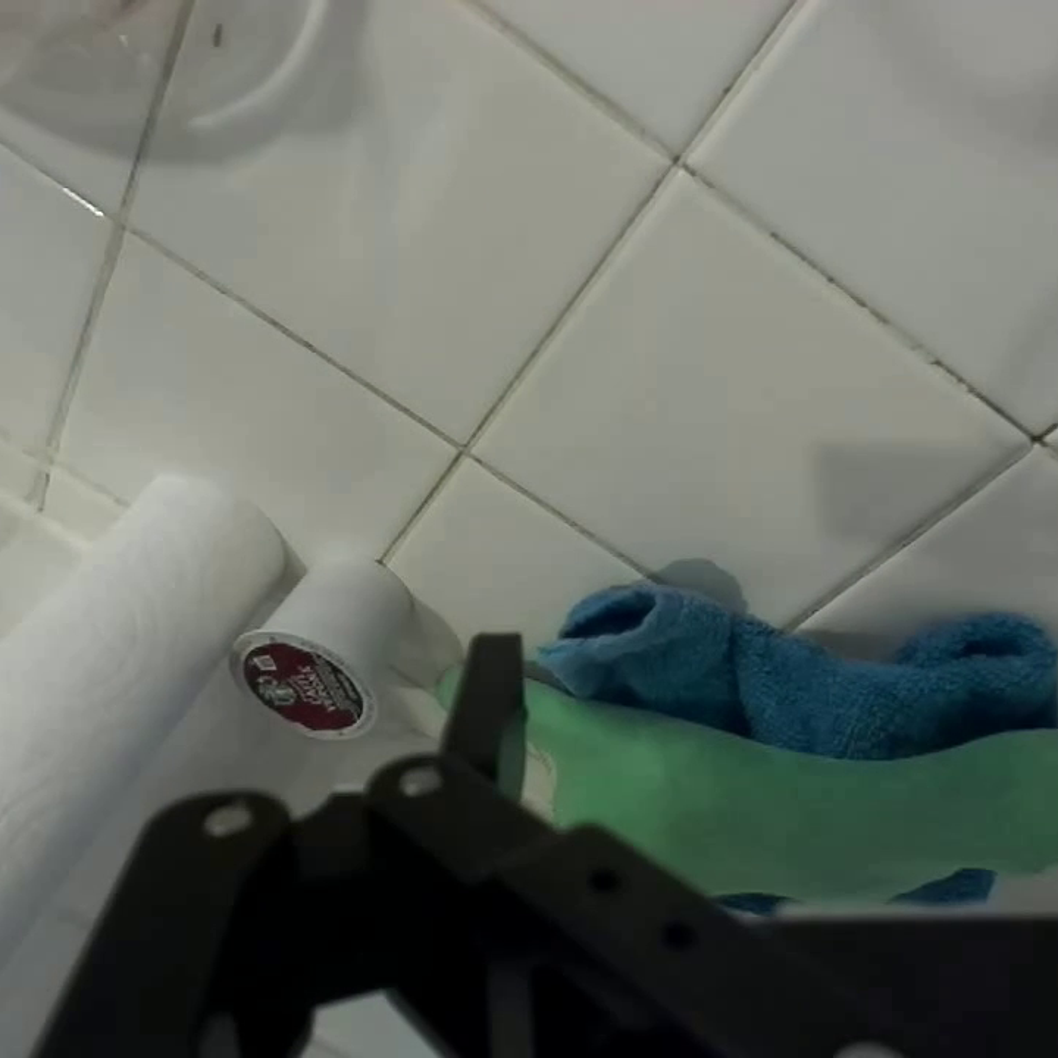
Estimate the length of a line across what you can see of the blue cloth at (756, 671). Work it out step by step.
Physical size ≈ 14.9 cm
Opposite edges: (538, 653), (1055, 697)
Size in pixels = √((1055 − 538)² + (697 − 653)²) = 519 px
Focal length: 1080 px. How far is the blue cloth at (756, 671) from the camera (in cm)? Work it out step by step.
Distance from the camera = focal length × physical size / size in pixels = 1080 × 14.9 / 519 = 31.0 cm
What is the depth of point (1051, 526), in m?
0.28
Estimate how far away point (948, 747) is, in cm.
30.5
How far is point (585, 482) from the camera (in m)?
0.31
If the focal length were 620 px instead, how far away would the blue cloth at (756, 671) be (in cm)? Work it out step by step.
Distance from the camera = focal length × physical size / size in pixels = 620 × 14.9 / 519 = 17.8 cm
